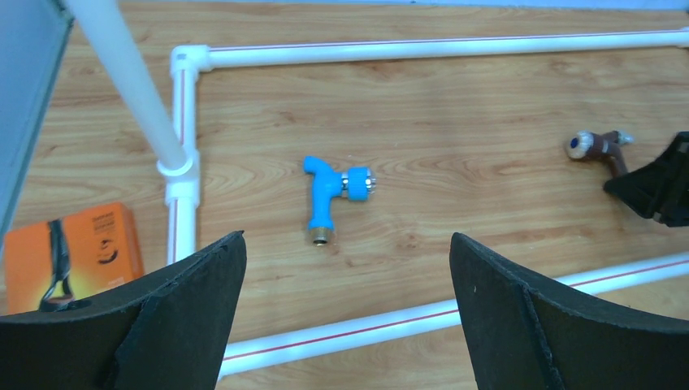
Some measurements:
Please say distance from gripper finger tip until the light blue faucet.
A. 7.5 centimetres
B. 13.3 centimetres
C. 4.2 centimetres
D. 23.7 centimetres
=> D
